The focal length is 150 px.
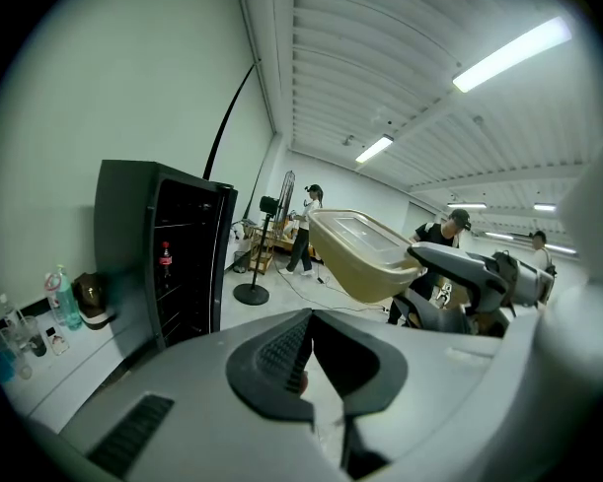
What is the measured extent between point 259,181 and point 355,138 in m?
2.261

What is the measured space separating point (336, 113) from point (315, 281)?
3044 millimetres

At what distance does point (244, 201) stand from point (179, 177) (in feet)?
7.862

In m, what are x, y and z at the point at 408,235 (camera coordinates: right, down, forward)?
(3.658, -0.190, 4.448)

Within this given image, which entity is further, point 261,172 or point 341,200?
point 341,200

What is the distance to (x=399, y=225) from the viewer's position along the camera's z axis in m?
4.390

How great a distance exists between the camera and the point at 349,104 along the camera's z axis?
1.784 meters

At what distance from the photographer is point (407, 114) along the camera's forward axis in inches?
59.29

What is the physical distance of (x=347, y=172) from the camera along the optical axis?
158.55 inches

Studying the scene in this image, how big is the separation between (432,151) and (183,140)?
12.148 feet

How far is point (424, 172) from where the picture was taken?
113.01 inches

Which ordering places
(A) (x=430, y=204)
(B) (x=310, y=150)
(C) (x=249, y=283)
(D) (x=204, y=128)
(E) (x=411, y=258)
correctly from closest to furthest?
(E) (x=411, y=258) → (D) (x=204, y=128) → (C) (x=249, y=283) → (B) (x=310, y=150) → (A) (x=430, y=204)

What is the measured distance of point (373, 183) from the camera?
13.532ft

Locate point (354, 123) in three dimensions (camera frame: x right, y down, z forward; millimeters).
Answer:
(966, -2169, 2215)

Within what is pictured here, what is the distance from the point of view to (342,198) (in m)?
4.160

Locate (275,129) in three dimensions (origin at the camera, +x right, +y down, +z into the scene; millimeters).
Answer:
(-558, -2340, 2673)

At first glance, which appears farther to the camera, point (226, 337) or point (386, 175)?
point (386, 175)

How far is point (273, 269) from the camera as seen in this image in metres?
2.614

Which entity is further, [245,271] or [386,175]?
[386,175]

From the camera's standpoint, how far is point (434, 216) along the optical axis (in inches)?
174.16

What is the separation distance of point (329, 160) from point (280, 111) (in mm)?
2117

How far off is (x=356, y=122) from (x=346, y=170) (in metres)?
1.878

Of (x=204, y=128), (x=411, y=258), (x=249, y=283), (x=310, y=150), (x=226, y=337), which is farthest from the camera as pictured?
(x=310, y=150)
